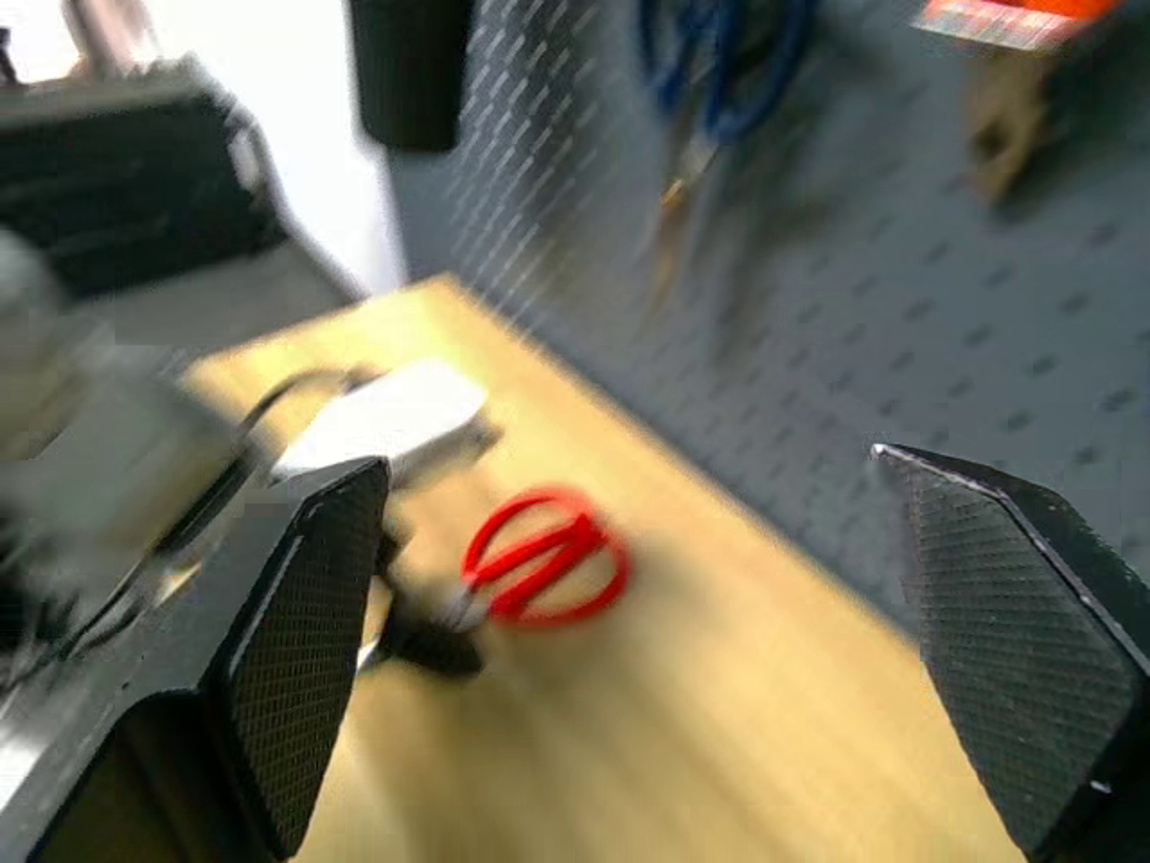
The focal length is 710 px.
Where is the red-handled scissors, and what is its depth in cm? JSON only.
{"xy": [568, 543], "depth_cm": 39.6}
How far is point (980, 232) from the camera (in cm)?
24.5
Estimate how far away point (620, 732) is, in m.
0.317
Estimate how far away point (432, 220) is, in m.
0.656
